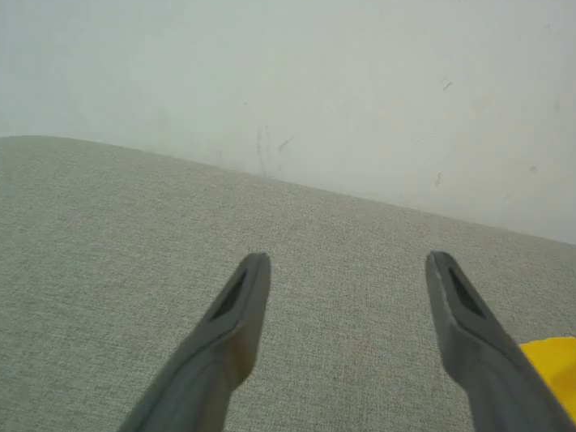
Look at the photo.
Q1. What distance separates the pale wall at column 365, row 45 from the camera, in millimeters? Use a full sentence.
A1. From the lens, the pale wall at column 365, row 45 is about 489 millimeters away.

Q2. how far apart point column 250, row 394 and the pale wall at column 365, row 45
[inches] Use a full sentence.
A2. The pale wall at column 365, row 45 lies at a distance from point column 250, row 394 of about 16.8 inches.

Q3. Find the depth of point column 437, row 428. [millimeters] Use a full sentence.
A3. The camera sees point column 437, row 428 at a depth of 200 millimeters.

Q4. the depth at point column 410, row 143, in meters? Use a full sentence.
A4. The distance from the camera to point column 410, row 143 is 0.536 meters.

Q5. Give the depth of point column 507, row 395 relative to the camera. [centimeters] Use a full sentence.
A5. The distance from the camera to point column 507, row 395 is 6.1 centimeters.

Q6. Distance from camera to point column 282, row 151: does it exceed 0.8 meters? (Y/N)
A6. N

